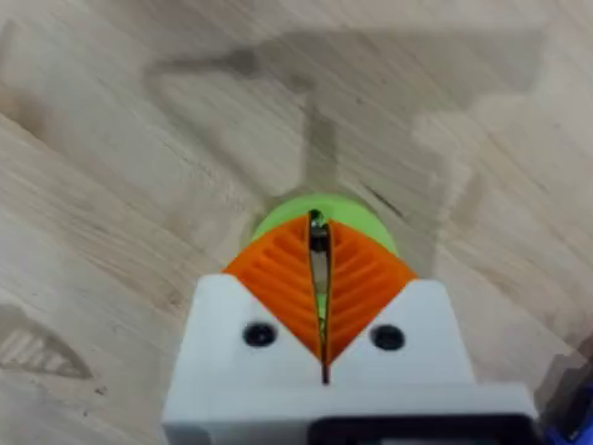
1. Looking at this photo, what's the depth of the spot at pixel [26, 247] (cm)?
roughly 27.1 centimeters
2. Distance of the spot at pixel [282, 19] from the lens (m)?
roughly 0.234 meters
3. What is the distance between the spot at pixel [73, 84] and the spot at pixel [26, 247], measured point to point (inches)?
roughly 4.0 inches
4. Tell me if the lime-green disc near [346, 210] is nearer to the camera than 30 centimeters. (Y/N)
Y
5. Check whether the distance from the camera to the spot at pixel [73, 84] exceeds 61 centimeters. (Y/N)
N
